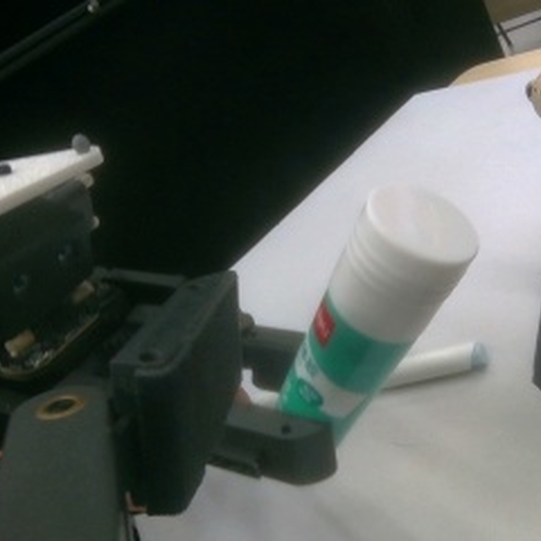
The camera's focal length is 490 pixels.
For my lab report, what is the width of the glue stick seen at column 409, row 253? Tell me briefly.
My estimate is 2.3 cm.
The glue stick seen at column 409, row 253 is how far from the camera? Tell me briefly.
Around 9.5 cm.
